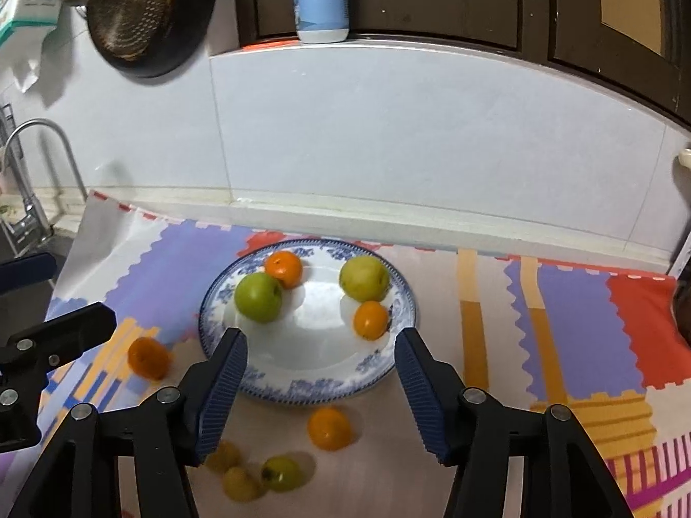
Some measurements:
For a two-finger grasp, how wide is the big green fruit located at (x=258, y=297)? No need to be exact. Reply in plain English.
The true width of the big green fruit located at (x=258, y=297) is 46 millimetres.
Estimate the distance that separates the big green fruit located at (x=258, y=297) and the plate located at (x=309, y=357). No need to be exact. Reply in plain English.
The vector from the big green fruit located at (x=258, y=297) to the plate located at (x=309, y=357) has a length of 71 millimetres.
